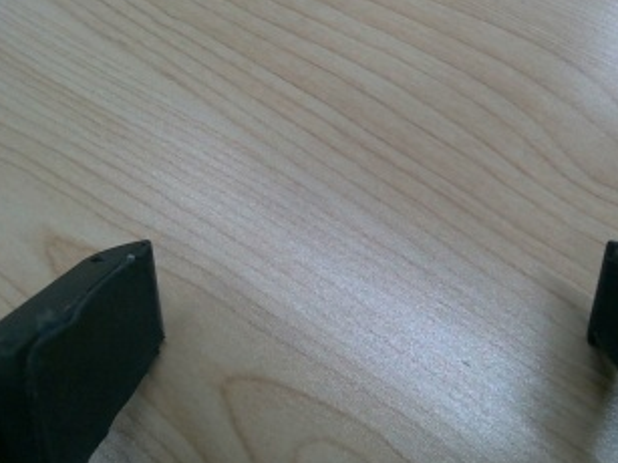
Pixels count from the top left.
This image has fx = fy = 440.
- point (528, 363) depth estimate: 9 cm
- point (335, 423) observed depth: 9 cm
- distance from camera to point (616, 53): 13 cm
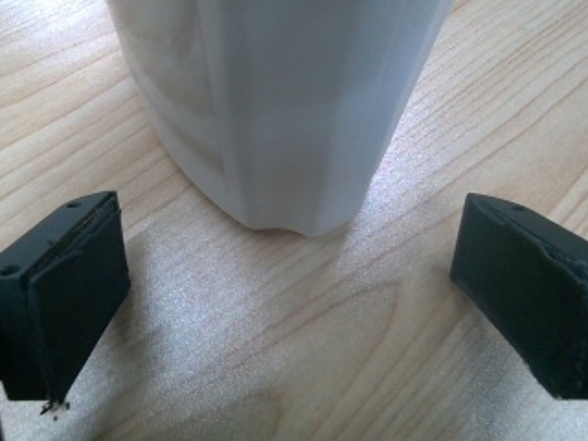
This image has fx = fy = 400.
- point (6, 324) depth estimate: 6 cm
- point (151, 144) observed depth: 11 cm
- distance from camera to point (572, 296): 7 cm
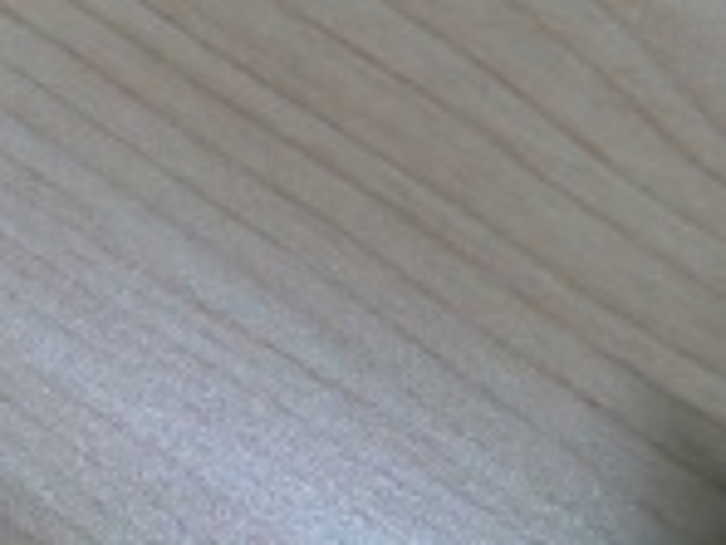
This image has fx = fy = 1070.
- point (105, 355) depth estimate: 10 cm
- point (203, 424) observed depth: 10 cm
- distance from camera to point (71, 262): 10 cm
